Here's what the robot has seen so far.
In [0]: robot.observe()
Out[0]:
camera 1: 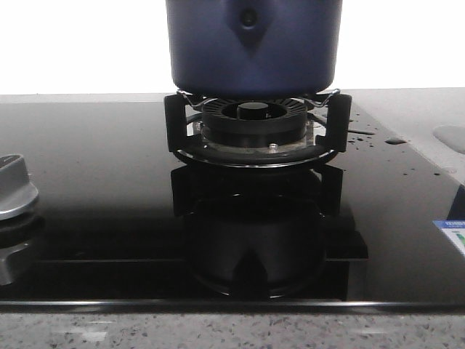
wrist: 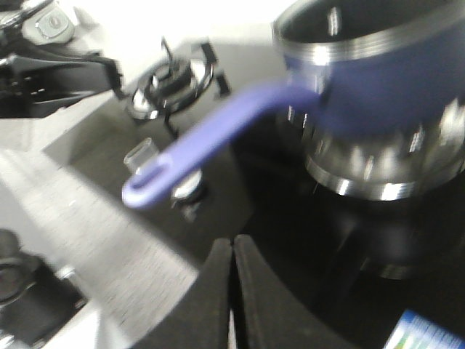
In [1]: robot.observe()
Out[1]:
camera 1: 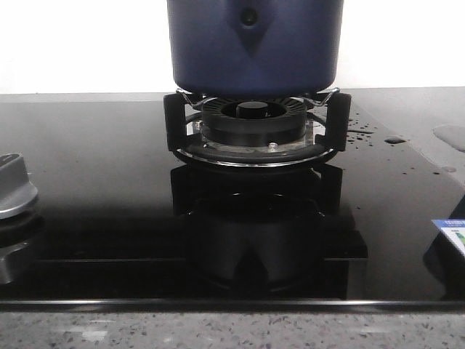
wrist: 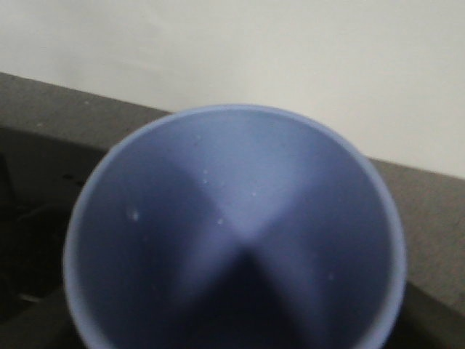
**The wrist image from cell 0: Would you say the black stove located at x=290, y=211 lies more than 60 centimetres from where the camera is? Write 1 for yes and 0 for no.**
0

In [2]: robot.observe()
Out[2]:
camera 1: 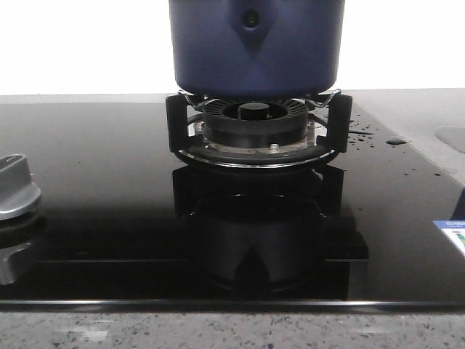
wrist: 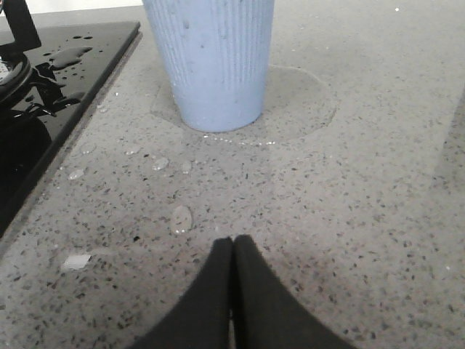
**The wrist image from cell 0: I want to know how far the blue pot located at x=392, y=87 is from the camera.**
26.4 centimetres

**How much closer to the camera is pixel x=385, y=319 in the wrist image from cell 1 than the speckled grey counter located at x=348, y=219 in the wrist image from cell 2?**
9.4 centimetres

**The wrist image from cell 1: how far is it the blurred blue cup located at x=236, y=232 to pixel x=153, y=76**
31.5 centimetres

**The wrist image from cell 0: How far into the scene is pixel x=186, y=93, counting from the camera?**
64.4 centimetres

